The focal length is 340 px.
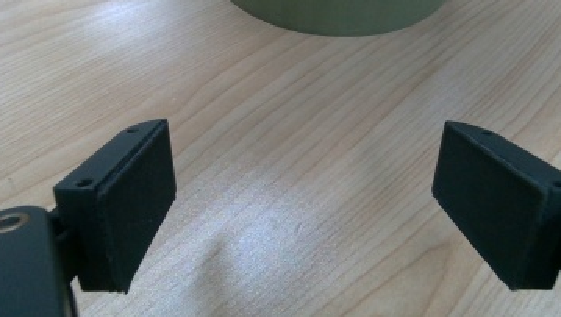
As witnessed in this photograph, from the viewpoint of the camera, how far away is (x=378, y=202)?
0.457ft

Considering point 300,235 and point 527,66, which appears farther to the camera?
point 527,66

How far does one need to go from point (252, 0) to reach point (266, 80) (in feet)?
0.168

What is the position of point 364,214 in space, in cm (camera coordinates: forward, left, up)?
(13.7, -3.4, -2.3)

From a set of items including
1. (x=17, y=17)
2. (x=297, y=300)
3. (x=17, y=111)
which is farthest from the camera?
(x=17, y=17)

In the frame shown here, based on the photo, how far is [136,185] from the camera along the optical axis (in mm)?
81

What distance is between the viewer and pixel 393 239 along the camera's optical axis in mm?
132

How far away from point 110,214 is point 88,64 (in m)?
0.143

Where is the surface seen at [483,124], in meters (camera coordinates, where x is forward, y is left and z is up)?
(0.158, -0.096, 0.016)

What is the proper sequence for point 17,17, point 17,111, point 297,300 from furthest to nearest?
point 17,17
point 17,111
point 297,300

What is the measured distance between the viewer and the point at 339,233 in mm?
133

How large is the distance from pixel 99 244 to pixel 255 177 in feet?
0.268

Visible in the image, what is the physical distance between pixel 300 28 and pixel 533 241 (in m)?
0.153

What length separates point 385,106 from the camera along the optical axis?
0.164m

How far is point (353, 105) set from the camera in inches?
6.48

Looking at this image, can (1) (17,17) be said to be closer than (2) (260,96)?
No

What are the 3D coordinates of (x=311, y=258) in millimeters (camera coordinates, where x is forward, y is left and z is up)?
(129, -12, -38)

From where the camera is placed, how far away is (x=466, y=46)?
0.606 feet

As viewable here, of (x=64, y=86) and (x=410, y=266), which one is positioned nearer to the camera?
(x=410, y=266)

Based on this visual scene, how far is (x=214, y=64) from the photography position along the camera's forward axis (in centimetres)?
17.9

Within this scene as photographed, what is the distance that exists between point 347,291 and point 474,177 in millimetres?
62

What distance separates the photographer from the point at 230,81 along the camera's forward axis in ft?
0.567

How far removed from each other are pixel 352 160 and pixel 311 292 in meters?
0.058
